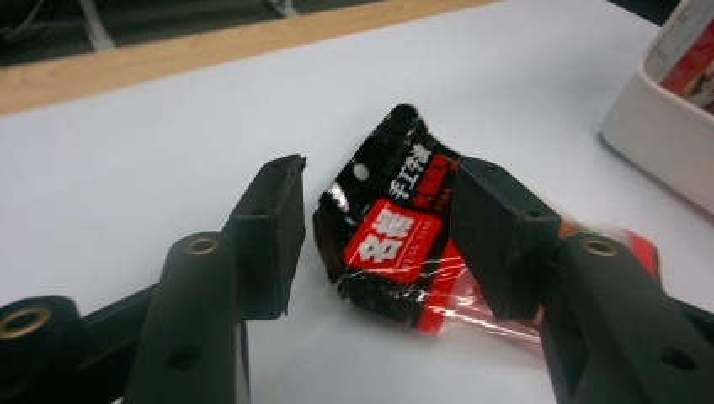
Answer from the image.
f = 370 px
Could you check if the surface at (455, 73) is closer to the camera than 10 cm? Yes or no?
no
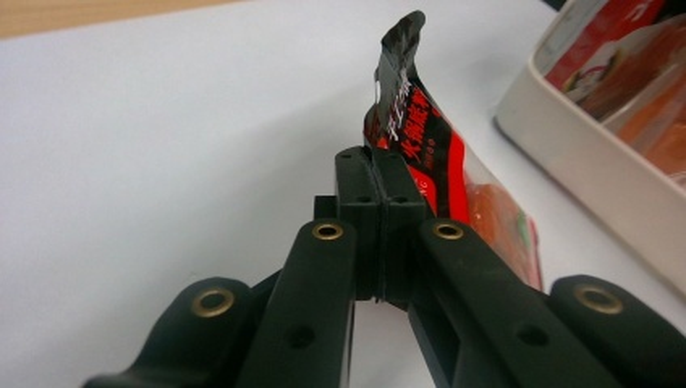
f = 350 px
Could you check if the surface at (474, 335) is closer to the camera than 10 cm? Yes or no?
yes
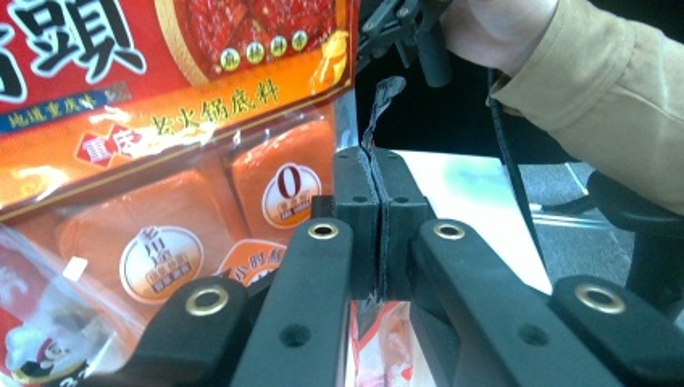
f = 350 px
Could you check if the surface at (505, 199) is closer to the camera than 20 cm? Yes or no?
no
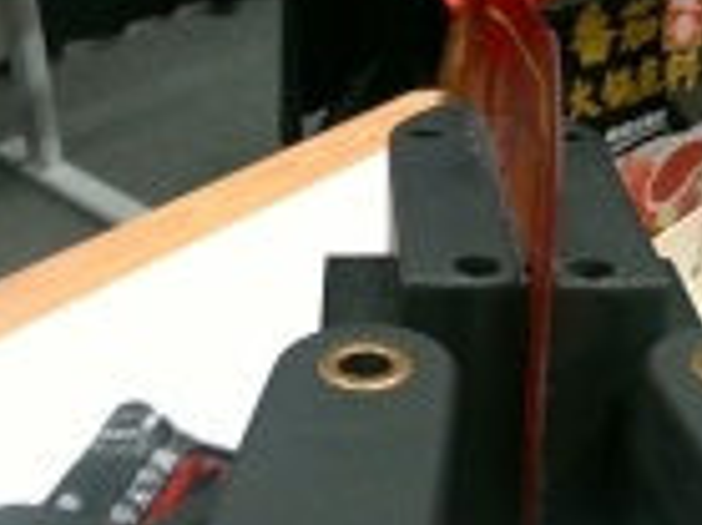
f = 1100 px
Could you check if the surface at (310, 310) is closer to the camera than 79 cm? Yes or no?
yes
